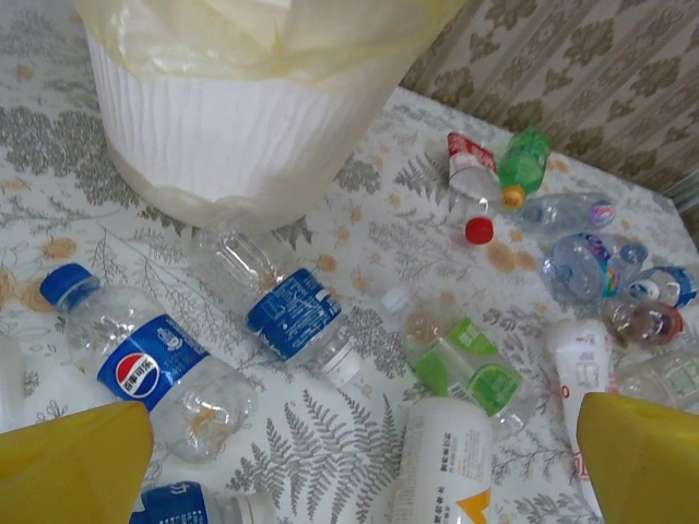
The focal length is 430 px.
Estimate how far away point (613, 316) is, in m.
0.549
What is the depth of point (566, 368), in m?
0.436
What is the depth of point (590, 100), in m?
0.685
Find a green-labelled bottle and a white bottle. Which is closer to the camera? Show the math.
Green-labelled bottle: pixel (522, 164), depth ≈ 56.8 cm
White bottle: pixel (442, 486), depth ≈ 28.2 cm
Comparison: 28.2 < 56.8
Answer: white bottle
